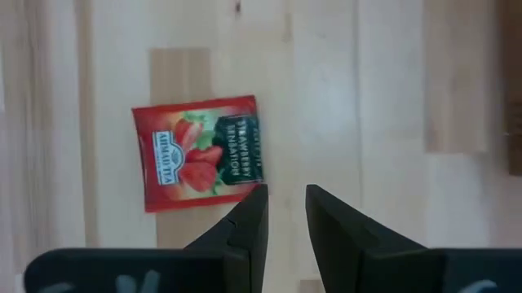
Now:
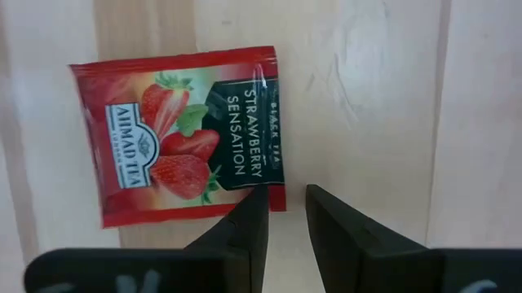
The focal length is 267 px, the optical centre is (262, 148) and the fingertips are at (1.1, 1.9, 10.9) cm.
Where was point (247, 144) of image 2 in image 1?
[240, 155]
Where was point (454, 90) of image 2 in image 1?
[370, 122]
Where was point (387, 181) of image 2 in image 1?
[331, 176]
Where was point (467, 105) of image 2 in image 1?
[377, 130]
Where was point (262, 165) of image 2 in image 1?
[249, 168]
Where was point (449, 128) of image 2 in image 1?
[368, 143]
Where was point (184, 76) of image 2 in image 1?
[201, 113]
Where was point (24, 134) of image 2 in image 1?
[96, 151]
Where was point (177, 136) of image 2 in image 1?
[196, 150]
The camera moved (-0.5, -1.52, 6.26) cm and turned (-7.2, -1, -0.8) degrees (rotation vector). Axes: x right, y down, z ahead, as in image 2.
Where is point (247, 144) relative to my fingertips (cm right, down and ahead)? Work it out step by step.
Same point in image 1: (240, 155)
Lens distortion: small
Corrected for the turn = (240, 155) rotated by (7.2, 1, 0.8) degrees = (245, 121)
Parallax in y = 121 - 144 = -23 px
Pixels from centre = 121 - 148 = -27 px
Depth = (focal length * move down - pixels from centre * move ahead) / parallax = (267 * (-1.52) - (-27) * 6.26) / (-23) = (-405.84 - (-169.02)) / (-23) = -236.82 / (-23) = 10.3 cm
Right of the camera = (x - centre x) * depth / focal length = (247 - 262) * 10.3 / 267 = -0.6 cm
Down from the camera = (y - centre y) * depth / focal length = (144 - 148) * 10.3 / 267 = -0.2 cm
Offset = (right, down, depth) - fingertips = (-0.6, -0.2, 10.3) - (1.1, 1.9, 10.9) = (-1.7, -2.1, -0.6) cm
Between the fingers? no
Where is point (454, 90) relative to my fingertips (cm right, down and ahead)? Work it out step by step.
Same point in image 1: (370, 122)
Lens distortion: small
Corrected for the turn = (370, 122) rotated by (7.2, 1, 0.8) degrees = (378, 89)
Parallax in x = 378 - 454 = -76 px
Pixels from centre = 378 - 262 = 116 px
Depth = (focal length * move right - pixels from centre * move ahead) / parallax = (267 * (-0.5) - 116 * 6.26) / (-76) = (-133.5 - 726.16) / (-76) = -859.66 / (-76) = 11.3 cm
Right of the camera ~ 8.3 cm
Down from the camera ~ -2.5 cm
Offset = (right, down, depth) - fingertips = (8.3, -2.5, 11.3) - (1.1, 1.9, 10.9) = (7.2, -4.4, 0.4) cm
Between the fingers? no
